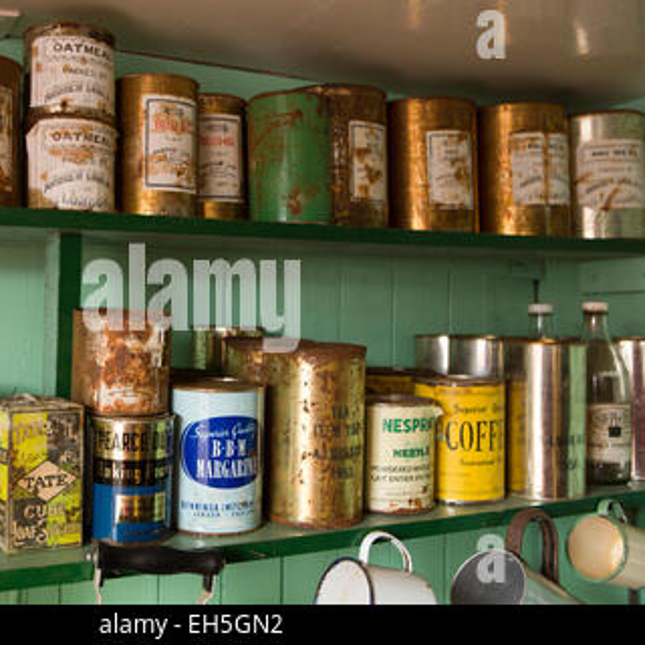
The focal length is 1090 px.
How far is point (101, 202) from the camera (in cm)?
116.1
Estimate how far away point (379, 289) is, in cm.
154.2
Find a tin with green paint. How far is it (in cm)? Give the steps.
Position in the image: (289, 158)
Opposite edges: (287, 91), (293, 220)
Span in the image = sqrt((293 - 287)**2 + (220 - 91)**2) = 129 px
Real span ~ 15.0 cm
Depth = focal length * real span / span in the image = 1090 * 15.0 / 129 = 126.7 cm
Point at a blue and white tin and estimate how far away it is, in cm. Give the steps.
Position in the image: (218, 456)
Opposite edges: (218, 535), (220, 379)
Span in the image = sqrt((220 - 218)**2 + (535 - 379)**2) = 156 px
Real span ~ 16.5 cm
Depth = focal length * real span / span in the image = 1090 * 16.5 / 156 = 115.3 cm
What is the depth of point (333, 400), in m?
1.194
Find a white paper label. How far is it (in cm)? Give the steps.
Position in the image: (170, 144)
Opposite edges: (168, 97), (172, 190)
Span in the image = sqrt((172 - 168)**2 + (190 - 97)**2) = 93 px
Real span ~ 10.3 cm
Depth = focal length * real span / span in the image = 1090 * 10.3 / 93 = 120.7 cm
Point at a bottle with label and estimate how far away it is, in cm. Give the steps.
Position in the image: (605, 402)
Opposite edges: (597, 303), (611, 482)
Span in the image = sqrt((611 - 597)**2 + (482 - 303)**2) = 180 px
Real span ~ 23.2 cm
Depth = focal length * real span / span in the image = 1090 * 23.2 / 180 = 140.5 cm
